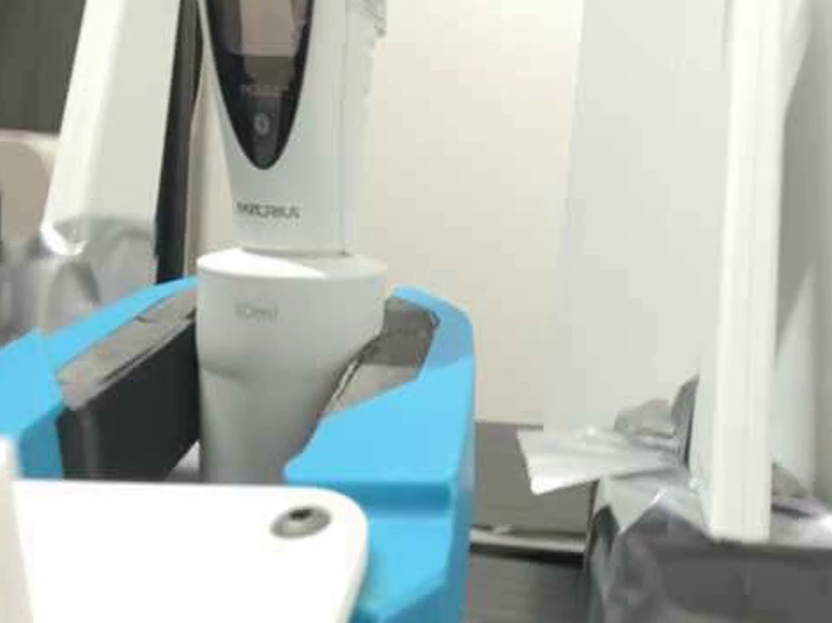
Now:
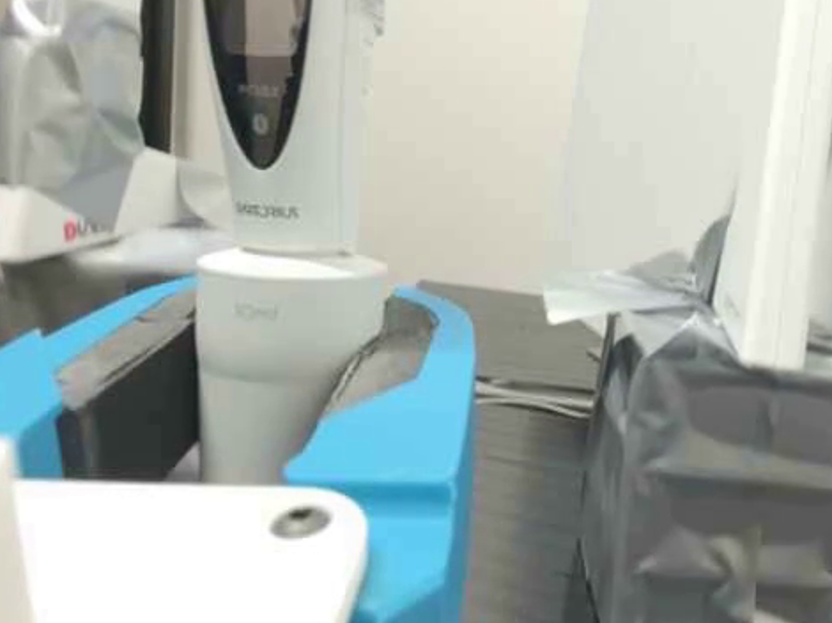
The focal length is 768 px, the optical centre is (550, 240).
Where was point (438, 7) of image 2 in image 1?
[434, 138]
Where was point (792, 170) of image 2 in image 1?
[743, 345]
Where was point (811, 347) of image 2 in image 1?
[780, 511]
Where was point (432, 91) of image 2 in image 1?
[432, 216]
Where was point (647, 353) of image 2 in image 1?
[621, 528]
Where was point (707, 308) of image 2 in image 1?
[683, 469]
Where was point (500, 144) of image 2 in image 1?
[498, 263]
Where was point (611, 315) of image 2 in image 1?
[592, 482]
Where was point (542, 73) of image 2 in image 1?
[536, 194]
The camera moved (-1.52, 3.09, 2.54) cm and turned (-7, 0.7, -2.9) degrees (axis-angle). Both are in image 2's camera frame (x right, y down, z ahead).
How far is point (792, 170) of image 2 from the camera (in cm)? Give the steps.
In image 1: (743, 345)
Lens distortion: small
Corrected for the turn = (743, 345) rotated by (7, -0.7, 2.9) degrees = (728, 260)
Parallax in y = 260 - 170 = 90 px
Pixels from centre = 260 - 240 = 20 px
Depth = (focal length × move down - pixels from centre × move ahead) / parallax = (768 × 3.09 - 20 × 2.54) / 90 = (2373.12 - 50.8) / 90 = 2322.32 / 90 = 25.8 cm
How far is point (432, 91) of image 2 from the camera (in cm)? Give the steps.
In image 1: (432, 216)
Lens distortion: small
Corrected for the turn = (432, 216) rotated by (7, -0.7, 2.9) degrees = (425, 115)
Parallax in y = 115 - 91 = 24 px
Pixels from centre = 115 - 240 = -125 px
Depth = (focal length × move down - pixels from centre × move ahead) / parallax = (768 × 3.09 - (-125) × 2.54) / 24 = (2373.12 - (-317.5)) / 24 = 2690.62 / 24 = 112.1 cm
